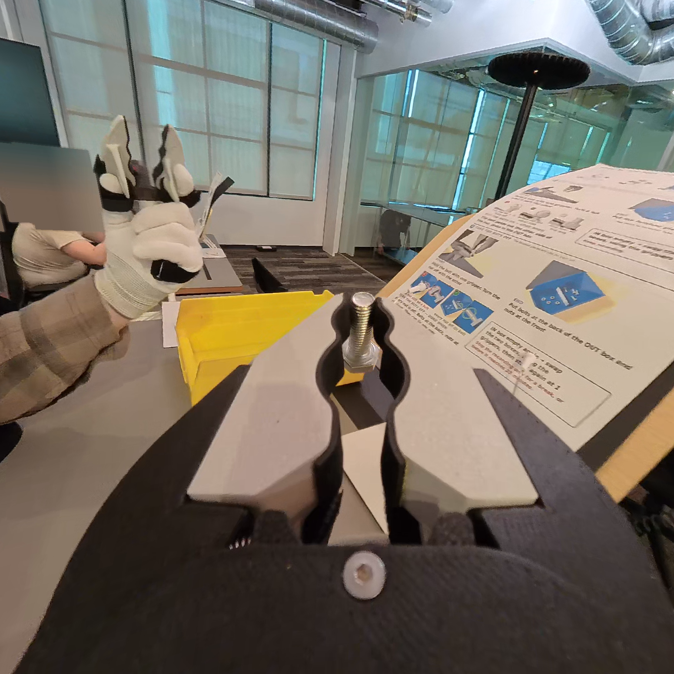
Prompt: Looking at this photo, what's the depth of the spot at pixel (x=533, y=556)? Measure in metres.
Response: Close to 0.054 m.

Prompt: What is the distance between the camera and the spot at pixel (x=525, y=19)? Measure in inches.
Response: Maybe 99.1 in.

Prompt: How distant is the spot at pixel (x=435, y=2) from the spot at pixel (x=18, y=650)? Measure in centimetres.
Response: Best guess: 445.9 cm.

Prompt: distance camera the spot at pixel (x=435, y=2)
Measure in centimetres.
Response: Somewhere near 308.8 cm.

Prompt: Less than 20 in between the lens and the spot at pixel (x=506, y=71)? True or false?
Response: false

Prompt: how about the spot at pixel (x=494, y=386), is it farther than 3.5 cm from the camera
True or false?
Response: true

